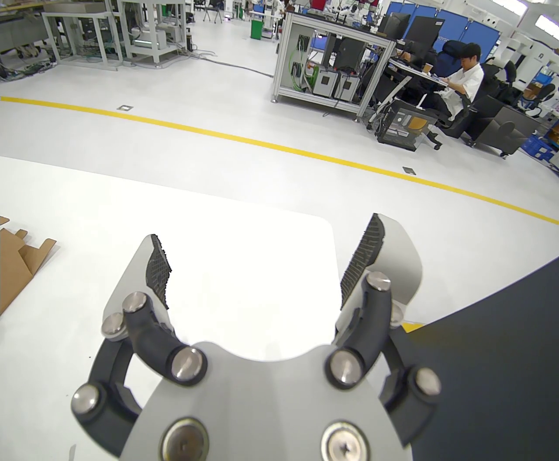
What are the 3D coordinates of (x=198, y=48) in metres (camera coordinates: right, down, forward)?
(-1.308, -3.240, 3.722)

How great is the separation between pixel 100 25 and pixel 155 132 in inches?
94.28

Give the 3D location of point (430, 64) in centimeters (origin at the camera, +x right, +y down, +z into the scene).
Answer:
(161.0, -159.0, 191.9)

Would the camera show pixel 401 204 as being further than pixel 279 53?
No

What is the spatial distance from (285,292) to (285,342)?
72 mm

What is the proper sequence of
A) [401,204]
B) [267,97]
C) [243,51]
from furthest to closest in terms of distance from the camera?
1. [243,51]
2. [267,97]
3. [401,204]

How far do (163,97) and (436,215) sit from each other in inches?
113.47

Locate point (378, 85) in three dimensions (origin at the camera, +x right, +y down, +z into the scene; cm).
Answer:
(133.2, -169.2, 246.0)

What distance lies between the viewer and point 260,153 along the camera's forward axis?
177.7 cm

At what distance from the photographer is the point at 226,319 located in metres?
0.29

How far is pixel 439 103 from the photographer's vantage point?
2.19m

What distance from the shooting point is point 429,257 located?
1318mm

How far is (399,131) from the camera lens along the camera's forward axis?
88.35 inches

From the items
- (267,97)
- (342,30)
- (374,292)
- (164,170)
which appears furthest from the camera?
(267,97)

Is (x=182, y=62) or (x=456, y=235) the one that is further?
(x=182, y=62)

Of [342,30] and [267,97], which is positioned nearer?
[342,30]

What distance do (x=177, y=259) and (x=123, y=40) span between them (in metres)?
3.96

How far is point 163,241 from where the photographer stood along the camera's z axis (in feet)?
1.19

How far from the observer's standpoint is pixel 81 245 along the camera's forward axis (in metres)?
0.33

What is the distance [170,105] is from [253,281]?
7.955 ft

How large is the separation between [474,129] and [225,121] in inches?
135.68

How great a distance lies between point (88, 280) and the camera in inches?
11.83

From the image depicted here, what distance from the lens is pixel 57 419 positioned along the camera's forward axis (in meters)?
0.20
